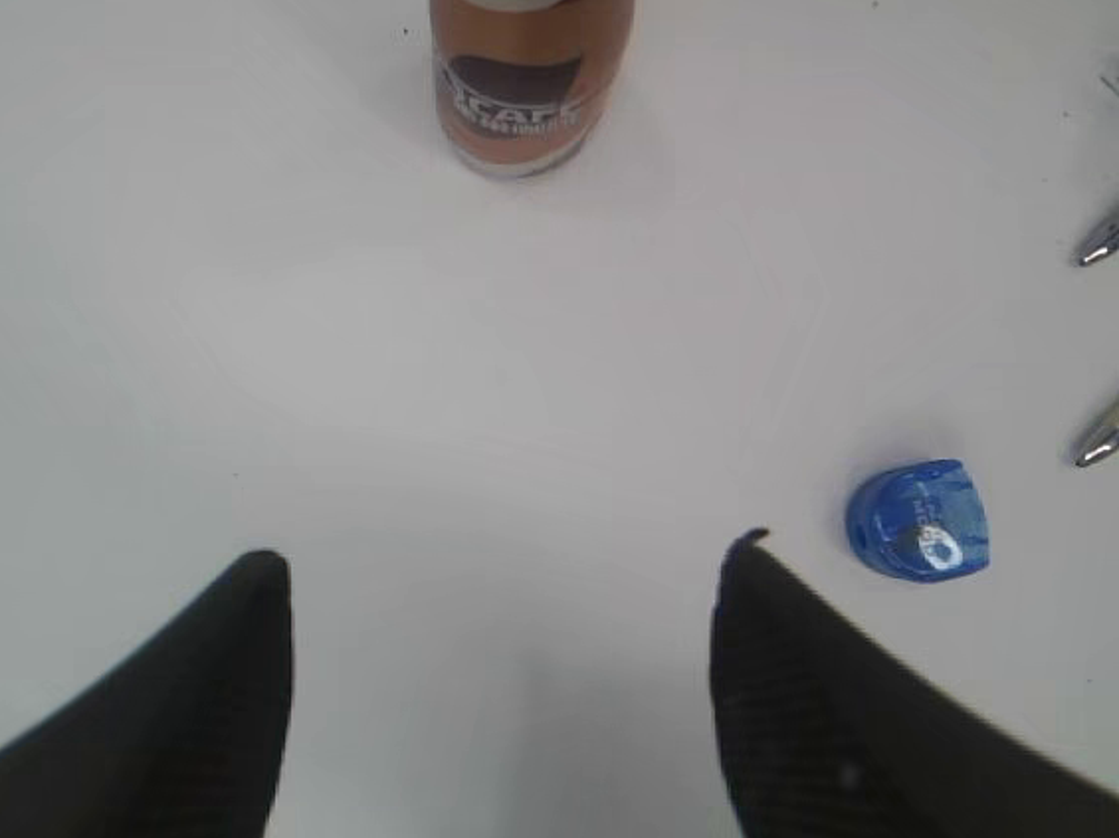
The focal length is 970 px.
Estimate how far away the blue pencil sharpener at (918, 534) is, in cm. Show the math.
Actual size ≈ 3.7 cm
Edges: (903, 466), (929, 583)
Apparent size = √((929 - 903)² + (583 - 466)²) = 120 px
Depth = focal length × actual size / apparent size = 970 × 3.7 / 120 = 29.9 cm
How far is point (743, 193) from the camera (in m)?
0.34
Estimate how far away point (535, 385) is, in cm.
33.1
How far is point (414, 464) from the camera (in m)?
0.33
